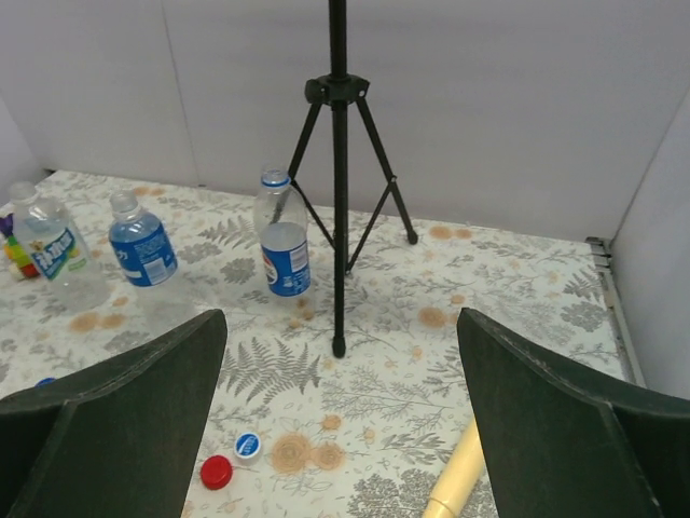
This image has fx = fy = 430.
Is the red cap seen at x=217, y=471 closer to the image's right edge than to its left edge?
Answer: no
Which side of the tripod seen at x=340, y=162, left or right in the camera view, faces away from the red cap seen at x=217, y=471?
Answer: right
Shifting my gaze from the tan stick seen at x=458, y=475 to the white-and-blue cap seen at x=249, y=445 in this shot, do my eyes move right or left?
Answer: left
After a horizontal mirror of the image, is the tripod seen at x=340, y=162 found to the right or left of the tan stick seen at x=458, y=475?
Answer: right
